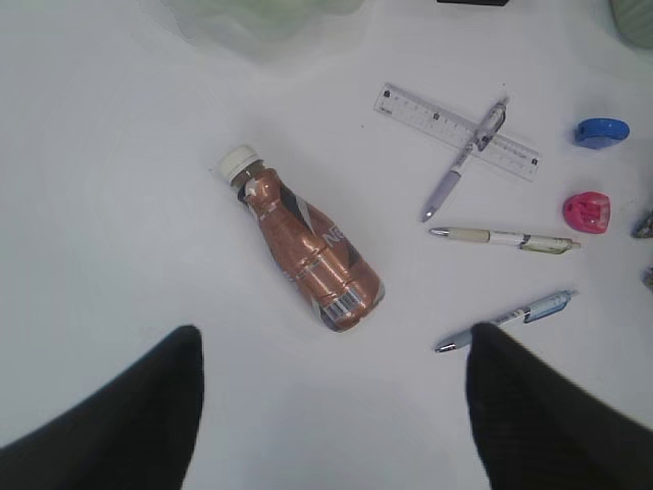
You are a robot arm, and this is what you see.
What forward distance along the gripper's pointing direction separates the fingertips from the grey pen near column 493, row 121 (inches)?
14.8
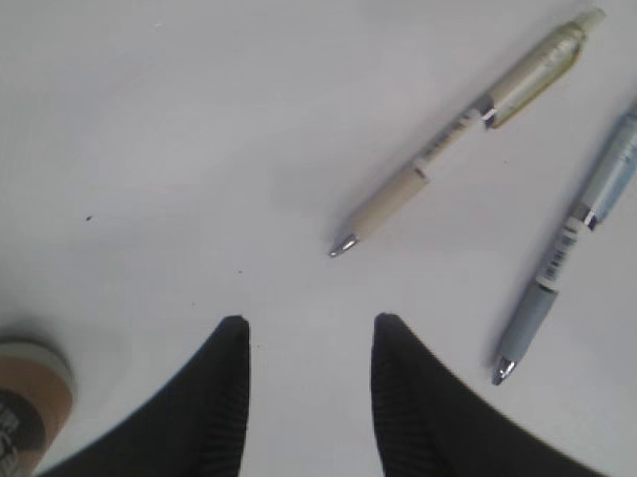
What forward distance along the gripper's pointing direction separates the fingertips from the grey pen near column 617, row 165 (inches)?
4.6
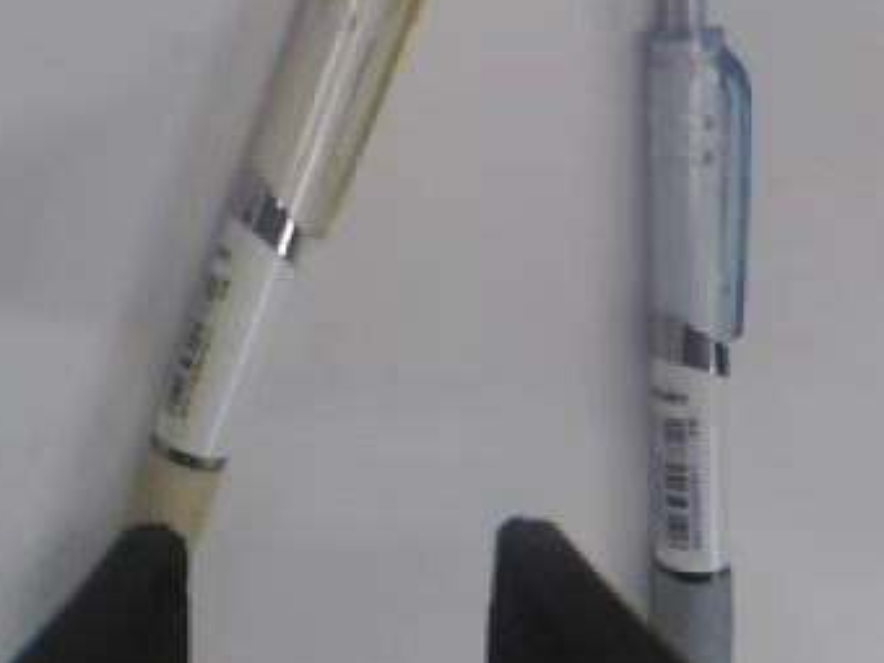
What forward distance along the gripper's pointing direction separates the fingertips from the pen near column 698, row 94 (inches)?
3.2
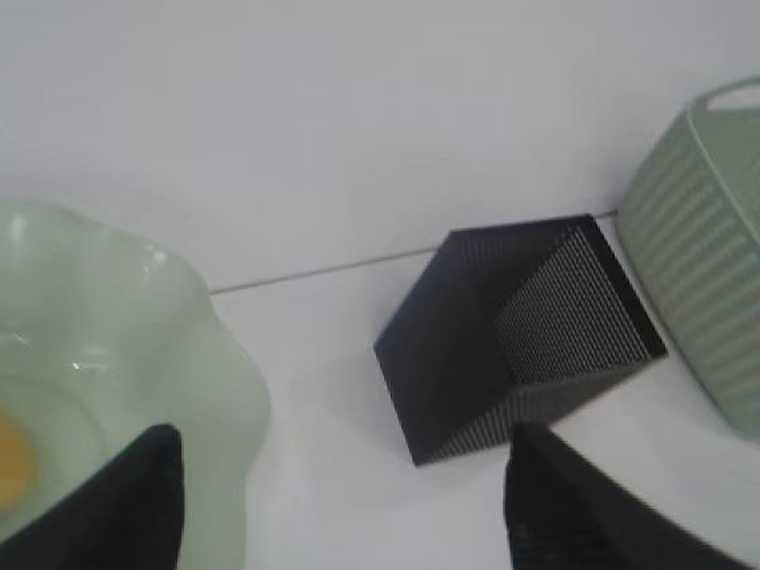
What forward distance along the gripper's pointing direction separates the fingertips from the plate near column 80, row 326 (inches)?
6.9
